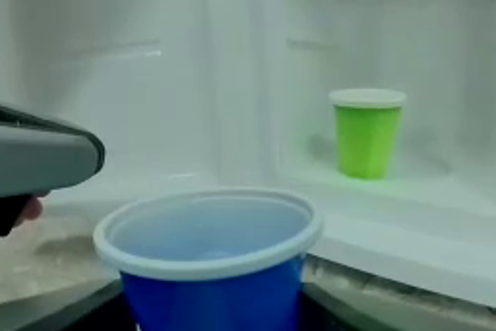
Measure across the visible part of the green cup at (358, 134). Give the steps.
Physical size ≈ 5.7 cm
Opposite edges: (336, 134), (396, 134)
Size in pixels = 396 − 336 = 60 px
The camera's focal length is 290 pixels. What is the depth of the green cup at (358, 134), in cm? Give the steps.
Distance = focal length × physical size ÷ size in pixels = 290 × 5.7 ÷ 60 = 27.6 cm
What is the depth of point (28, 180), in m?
0.125
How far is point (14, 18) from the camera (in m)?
0.273
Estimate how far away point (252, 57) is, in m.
0.281
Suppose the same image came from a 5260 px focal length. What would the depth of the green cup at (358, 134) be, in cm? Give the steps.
Distance = focal length × physical size ÷ size in pixels = 5260 × 5.7 ÷ 60 = 499.7 cm
